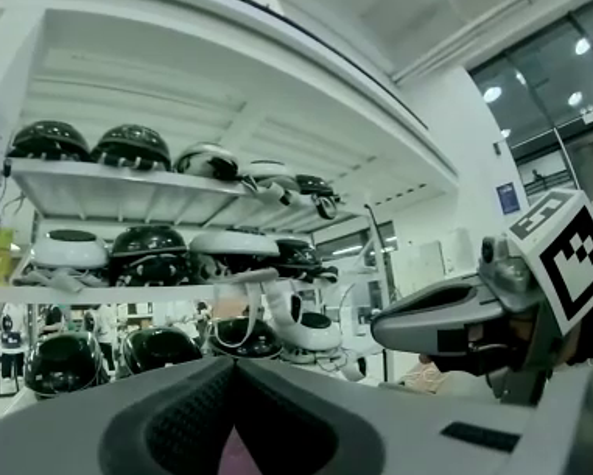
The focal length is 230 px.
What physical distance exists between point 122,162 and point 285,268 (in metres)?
0.797

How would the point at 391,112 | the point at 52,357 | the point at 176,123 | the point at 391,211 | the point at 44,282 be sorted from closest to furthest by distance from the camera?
the point at 44,282
the point at 52,357
the point at 176,123
the point at 391,112
the point at 391,211

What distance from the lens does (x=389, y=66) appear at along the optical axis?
13.356ft

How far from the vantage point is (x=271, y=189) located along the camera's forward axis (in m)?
0.974

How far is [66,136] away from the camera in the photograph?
1.702 feet

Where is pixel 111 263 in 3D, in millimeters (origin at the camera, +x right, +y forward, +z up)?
(-634, 646, -94)

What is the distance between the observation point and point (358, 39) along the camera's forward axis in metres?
3.431

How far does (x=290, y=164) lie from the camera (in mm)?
2866

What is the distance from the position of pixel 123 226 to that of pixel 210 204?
52.7 centimetres

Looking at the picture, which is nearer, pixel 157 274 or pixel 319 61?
pixel 157 274

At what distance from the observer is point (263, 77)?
4.204 feet

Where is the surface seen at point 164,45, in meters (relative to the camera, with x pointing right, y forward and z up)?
(-0.605, 0.875, 1.001)

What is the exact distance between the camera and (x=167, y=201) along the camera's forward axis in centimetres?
95.0

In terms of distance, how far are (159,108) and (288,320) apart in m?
1.815

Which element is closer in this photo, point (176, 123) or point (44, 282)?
point (44, 282)

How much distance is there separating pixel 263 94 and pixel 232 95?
1.219 ft

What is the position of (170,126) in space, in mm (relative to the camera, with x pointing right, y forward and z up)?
(-1060, 1753, 1001)

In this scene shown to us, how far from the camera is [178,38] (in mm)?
864

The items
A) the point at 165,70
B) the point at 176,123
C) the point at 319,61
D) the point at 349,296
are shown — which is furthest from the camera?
the point at 349,296

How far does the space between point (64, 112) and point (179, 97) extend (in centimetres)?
97.5

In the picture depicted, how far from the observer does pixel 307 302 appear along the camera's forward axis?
6.173 metres

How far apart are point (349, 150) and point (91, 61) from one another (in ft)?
8.633
